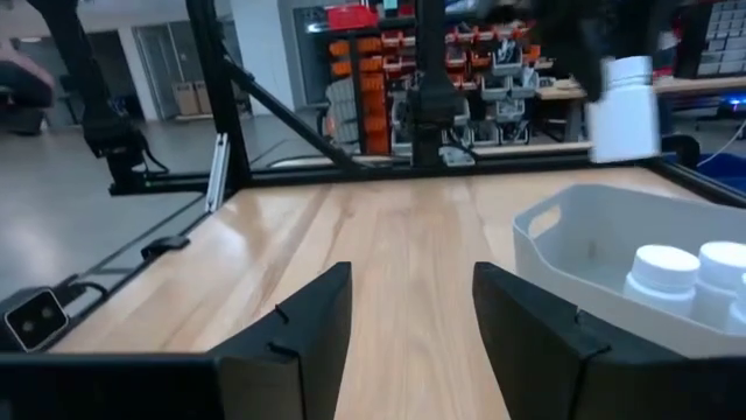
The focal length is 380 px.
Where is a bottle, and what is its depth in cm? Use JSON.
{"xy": [631, 111], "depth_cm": 27.0}
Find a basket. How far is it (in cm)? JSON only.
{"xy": [584, 252], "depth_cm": 38.9}
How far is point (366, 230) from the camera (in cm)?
51.2
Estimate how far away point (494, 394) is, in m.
0.26
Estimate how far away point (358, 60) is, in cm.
236.0
